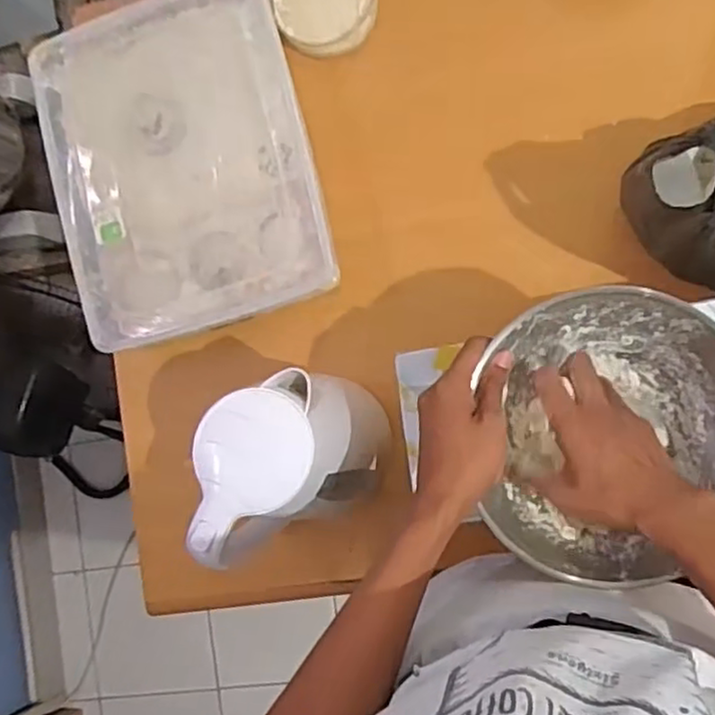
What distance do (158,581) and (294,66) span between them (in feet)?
1.949

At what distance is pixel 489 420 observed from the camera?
0.499 m

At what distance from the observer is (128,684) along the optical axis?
166.4 cm

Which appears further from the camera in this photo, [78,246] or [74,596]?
[74,596]

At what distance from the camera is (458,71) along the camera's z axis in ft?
2.591

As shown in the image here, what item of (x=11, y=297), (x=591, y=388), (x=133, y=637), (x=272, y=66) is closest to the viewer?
(x=591, y=388)

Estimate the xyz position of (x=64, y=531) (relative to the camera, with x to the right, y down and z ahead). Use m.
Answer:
(-0.656, 0.397, 1.614)

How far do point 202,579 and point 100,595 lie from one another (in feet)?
3.173

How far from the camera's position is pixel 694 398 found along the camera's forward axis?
1.766 ft

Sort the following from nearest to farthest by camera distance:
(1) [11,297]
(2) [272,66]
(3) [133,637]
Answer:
1. (2) [272,66]
2. (1) [11,297]
3. (3) [133,637]

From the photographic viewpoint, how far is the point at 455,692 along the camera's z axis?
351 millimetres

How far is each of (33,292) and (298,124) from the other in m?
1.019

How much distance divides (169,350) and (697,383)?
54.6 cm

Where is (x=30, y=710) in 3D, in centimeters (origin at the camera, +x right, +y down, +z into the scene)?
(-71.3, 78.0, 154.8)

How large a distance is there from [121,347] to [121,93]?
269 mm

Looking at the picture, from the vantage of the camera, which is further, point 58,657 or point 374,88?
point 58,657

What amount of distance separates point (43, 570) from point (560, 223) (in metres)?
1.396

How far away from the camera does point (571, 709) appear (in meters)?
0.323

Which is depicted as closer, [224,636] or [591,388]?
[591,388]

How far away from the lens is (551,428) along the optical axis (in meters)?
0.510

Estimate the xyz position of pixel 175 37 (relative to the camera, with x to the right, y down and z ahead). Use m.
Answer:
(-0.187, -0.332, 0.781)

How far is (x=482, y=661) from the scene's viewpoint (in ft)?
1.201

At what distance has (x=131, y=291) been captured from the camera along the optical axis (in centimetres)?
77.5
